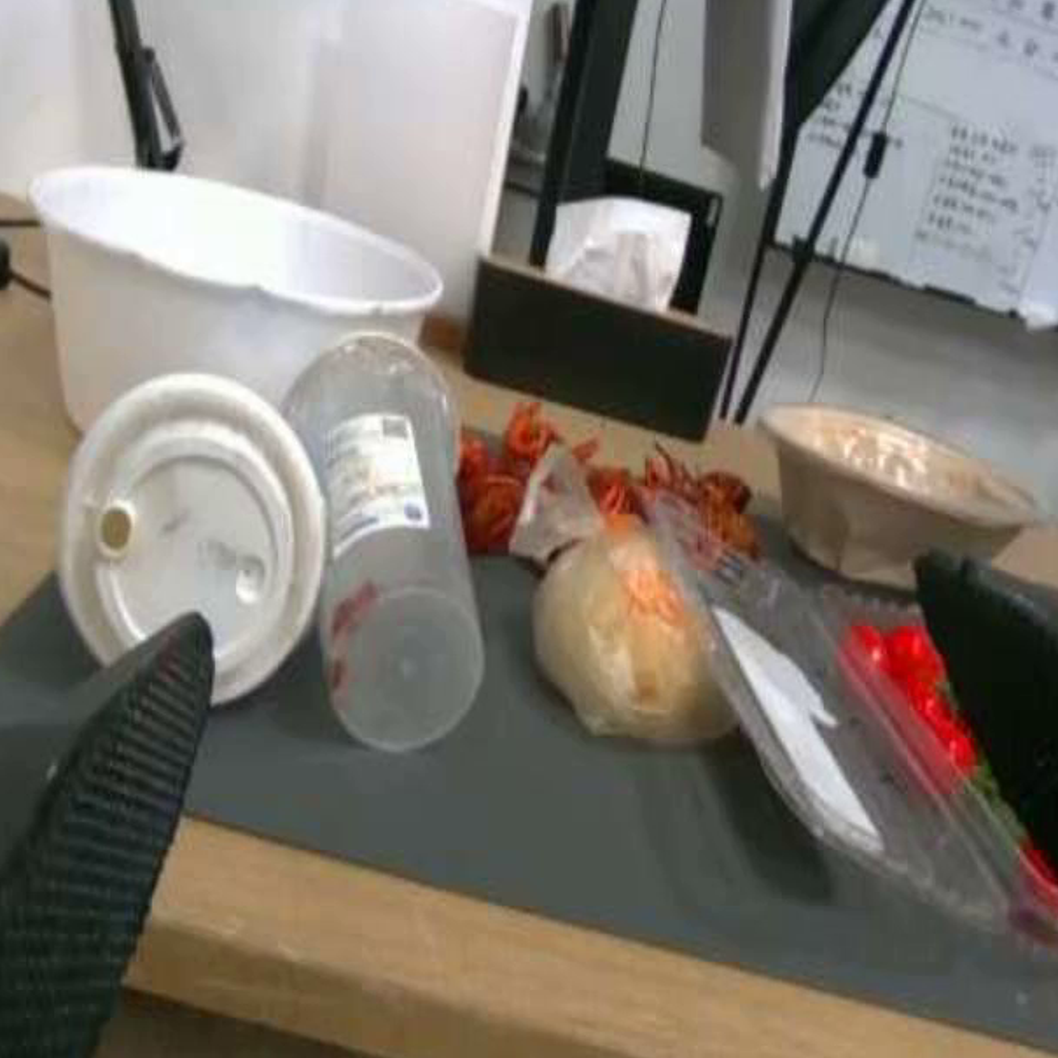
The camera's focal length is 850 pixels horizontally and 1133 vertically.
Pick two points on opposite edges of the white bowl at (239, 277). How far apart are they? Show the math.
Real size ~ 21.4 cm
Opposite edges: (52, 302), (418, 255)
Size in pixels = sqrt((418 - 52)**2 + (302 - 255)**2) = 369 px
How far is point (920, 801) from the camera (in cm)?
32.0
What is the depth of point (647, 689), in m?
0.336
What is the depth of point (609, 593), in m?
0.343
